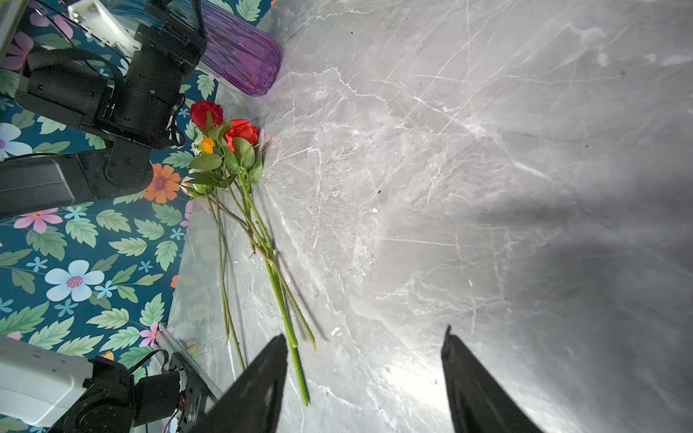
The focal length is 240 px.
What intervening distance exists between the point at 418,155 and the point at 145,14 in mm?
394

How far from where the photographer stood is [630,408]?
10.6cm

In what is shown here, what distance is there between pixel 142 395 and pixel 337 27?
0.594m

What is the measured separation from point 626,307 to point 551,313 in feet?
0.096

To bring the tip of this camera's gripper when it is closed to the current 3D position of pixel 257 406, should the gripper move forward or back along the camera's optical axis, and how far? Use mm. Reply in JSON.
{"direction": "back", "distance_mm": 24}

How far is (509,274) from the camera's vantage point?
14.6 cm

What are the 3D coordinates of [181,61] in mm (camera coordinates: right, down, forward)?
(-248, -191, 333)

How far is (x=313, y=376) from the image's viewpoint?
0.237m

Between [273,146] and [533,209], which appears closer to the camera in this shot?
[533,209]

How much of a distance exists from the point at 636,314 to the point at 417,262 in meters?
0.112

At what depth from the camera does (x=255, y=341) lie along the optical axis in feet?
1.050

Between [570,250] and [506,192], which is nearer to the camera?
[570,250]

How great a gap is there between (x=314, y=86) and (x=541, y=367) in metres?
0.367

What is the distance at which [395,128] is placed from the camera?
0.229 metres

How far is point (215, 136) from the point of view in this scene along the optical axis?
16.96 inches

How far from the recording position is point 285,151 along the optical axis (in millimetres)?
369

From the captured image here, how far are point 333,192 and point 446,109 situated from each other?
0.138 metres

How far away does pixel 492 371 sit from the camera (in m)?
0.142

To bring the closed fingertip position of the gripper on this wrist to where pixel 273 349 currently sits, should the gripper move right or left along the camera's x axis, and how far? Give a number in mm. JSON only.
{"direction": "left", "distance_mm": 28}

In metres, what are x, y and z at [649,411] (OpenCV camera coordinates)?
(0.122, 0.081, 0.102)

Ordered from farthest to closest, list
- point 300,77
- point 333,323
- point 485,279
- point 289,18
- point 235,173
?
point 289,18
point 235,173
point 300,77
point 333,323
point 485,279

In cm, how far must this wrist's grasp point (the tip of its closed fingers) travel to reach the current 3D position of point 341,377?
15.0

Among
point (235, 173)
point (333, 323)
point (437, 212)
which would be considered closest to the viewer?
point (437, 212)

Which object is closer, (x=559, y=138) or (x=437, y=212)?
(x=559, y=138)

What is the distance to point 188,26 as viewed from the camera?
0.320m

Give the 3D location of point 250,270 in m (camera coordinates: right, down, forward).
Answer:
(-0.169, 0.088, 0.369)

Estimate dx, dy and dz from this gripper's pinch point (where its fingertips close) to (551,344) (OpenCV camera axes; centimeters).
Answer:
(10.0, 1.6, 3.3)
